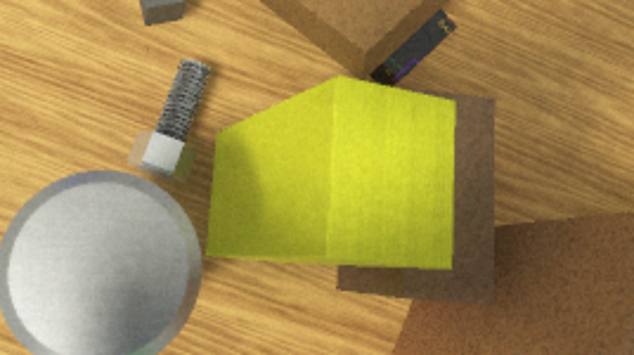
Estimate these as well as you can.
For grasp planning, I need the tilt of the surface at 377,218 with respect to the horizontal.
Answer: 13°.
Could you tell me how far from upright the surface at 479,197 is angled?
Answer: 90°.
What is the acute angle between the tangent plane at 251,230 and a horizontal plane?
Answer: 77°.
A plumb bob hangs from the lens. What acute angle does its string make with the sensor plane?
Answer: 72°.
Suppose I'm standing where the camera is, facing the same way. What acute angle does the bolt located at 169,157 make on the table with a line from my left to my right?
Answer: 72°.
